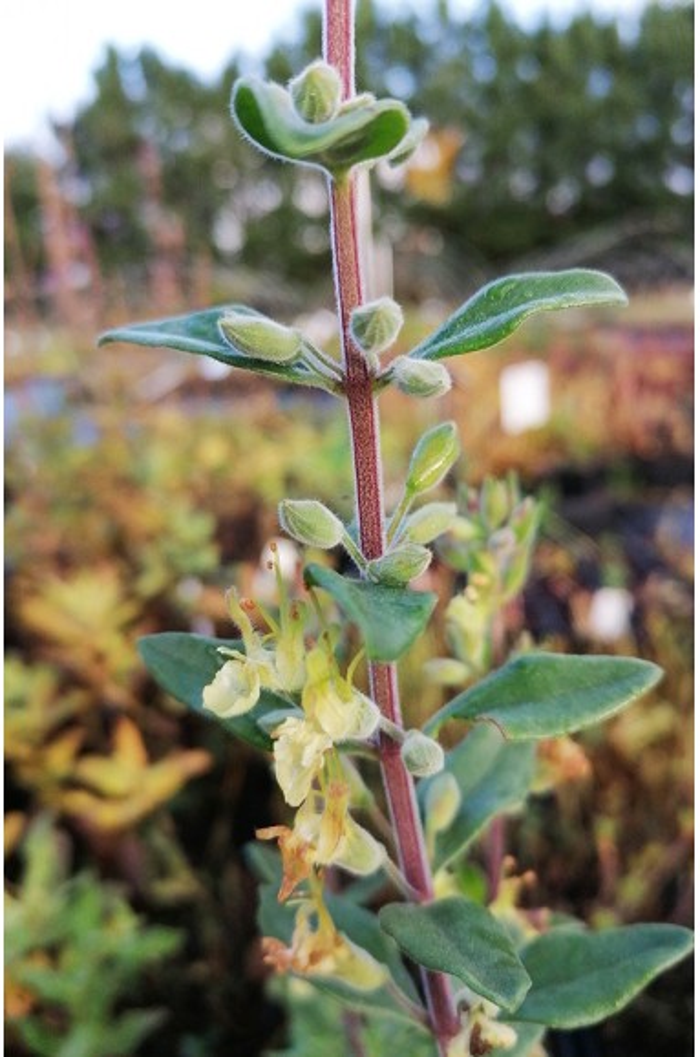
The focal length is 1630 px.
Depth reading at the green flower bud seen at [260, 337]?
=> 0.166 m.
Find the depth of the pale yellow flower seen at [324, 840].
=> 0.178 m.
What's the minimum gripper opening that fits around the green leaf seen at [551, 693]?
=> 0.009 m.
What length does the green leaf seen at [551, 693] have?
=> 0.027 m.
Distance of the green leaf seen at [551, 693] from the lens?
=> 0.187 m.
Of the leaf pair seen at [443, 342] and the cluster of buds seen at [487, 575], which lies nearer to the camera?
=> The leaf pair.
